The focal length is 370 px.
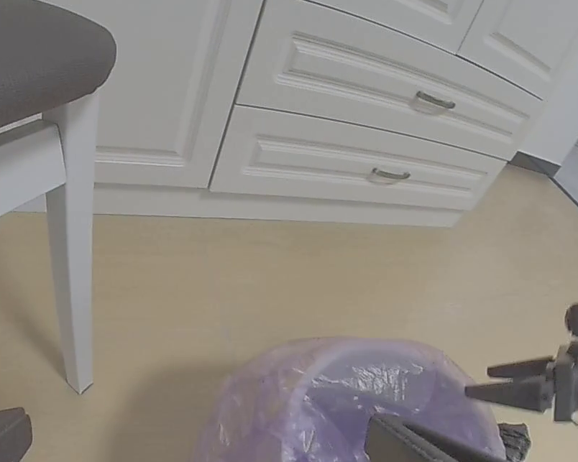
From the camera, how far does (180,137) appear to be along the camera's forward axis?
1.921ft

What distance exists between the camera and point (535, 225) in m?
1.495

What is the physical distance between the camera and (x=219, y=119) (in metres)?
0.589

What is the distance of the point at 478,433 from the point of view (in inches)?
12.73

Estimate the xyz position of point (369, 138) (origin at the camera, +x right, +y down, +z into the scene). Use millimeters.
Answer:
(163, -181, 737)

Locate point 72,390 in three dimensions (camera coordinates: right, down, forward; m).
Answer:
(-0.274, 0.213, 0.405)

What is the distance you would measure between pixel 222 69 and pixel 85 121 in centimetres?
38.3

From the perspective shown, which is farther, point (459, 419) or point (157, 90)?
point (157, 90)

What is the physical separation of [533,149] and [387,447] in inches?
93.35

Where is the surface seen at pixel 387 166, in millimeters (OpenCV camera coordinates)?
(217, -139, 816)

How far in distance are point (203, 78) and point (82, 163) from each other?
372mm

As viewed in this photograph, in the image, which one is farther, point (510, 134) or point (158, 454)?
point (510, 134)

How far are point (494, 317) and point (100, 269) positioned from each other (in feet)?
2.978

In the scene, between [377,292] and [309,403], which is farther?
[377,292]

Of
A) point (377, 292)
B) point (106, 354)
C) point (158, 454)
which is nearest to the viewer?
point (158, 454)

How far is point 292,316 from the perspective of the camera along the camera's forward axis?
654mm

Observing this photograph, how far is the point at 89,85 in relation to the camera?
0.500ft

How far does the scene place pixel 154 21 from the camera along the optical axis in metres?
0.438

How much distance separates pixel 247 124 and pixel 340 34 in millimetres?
209

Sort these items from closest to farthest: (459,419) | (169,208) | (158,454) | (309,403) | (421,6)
(309,403) < (459,419) < (158,454) < (421,6) < (169,208)

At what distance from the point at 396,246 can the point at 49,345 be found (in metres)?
0.801

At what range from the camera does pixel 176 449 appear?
414 millimetres

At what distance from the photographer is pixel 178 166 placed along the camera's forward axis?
62.6 centimetres
